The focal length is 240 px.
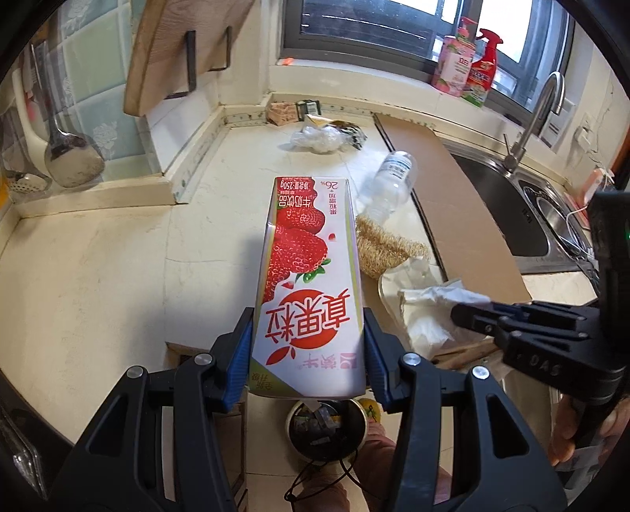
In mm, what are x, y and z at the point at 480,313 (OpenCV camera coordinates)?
(121, 46, 137)

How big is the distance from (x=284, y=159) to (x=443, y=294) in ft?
1.020

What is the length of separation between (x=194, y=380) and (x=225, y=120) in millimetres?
525

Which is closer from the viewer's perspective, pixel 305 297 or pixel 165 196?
pixel 305 297

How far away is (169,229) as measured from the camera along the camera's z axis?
0.268 m

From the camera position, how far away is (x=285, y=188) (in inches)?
6.34

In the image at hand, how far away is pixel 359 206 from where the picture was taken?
320 mm

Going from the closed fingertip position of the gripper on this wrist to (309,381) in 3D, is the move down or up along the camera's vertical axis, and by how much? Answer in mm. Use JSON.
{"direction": "down", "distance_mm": 20}

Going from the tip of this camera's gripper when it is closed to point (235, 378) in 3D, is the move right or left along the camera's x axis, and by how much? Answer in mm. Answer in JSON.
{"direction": "left", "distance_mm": 26}

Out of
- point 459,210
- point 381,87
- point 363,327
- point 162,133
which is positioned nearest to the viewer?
point 363,327

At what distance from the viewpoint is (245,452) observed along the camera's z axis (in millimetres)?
642

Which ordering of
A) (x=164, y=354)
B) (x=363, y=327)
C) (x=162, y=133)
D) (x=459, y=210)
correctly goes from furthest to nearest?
(x=459, y=210)
(x=162, y=133)
(x=164, y=354)
(x=363, y=327)

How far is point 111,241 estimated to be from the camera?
249mm

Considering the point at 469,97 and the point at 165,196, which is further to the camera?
the point at 469,97

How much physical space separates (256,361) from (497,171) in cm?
78.1

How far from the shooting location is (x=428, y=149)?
45.8 centimetres

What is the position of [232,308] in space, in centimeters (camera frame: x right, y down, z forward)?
(-7.4, 5.6, 21.9)

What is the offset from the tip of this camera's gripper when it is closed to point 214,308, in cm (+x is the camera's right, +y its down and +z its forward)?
(-9.1, 2.2, 8.6)

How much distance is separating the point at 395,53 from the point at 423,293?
29.16 inches

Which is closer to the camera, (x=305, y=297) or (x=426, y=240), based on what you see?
(x=305, y=297)

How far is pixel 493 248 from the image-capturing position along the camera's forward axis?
0.970 ft

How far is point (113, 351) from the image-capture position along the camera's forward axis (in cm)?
17.0

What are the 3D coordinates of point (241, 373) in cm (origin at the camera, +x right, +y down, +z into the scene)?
(-2.6, 4.8, 8.1)

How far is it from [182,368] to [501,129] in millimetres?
934

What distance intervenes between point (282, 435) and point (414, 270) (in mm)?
870

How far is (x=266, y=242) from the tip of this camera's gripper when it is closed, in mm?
45

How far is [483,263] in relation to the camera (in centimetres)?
27.5
